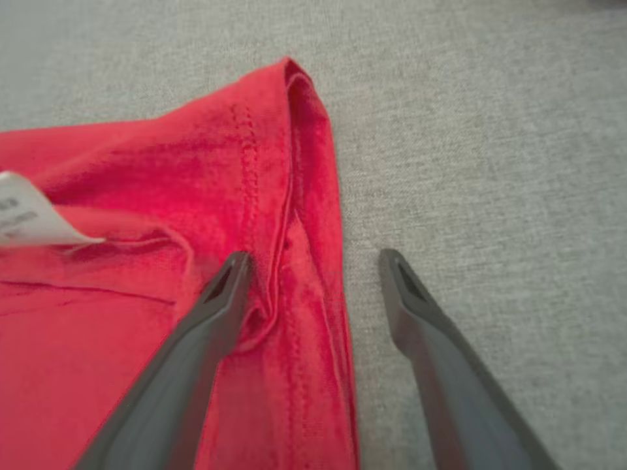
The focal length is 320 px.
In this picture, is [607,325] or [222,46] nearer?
[607,325]

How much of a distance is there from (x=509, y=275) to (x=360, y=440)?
6.3 centimetres

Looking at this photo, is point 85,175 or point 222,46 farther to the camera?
point 222,46

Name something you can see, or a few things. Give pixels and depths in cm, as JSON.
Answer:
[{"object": "hem", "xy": [309, 215], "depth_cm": 10.7}]

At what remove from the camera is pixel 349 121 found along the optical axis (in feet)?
0.397

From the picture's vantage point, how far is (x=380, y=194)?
10.9cm

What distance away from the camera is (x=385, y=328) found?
0.313 feet

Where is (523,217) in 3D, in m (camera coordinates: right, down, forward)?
(0.064, -0.005, 0.099)

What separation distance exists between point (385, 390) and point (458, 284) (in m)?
0.037

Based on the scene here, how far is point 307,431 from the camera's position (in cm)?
8.5

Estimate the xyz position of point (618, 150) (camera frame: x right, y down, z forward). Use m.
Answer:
(0.097, -0.027, 0.102)

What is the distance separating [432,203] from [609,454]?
78 millimetres

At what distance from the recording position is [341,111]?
0.405 feet

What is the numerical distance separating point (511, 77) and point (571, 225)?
59 mm

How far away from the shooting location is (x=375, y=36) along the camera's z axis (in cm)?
13.6

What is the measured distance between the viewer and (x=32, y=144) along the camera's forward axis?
0.129 metres

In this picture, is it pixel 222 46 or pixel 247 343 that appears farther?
pixel 222 46

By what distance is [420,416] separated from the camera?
0.286 feet
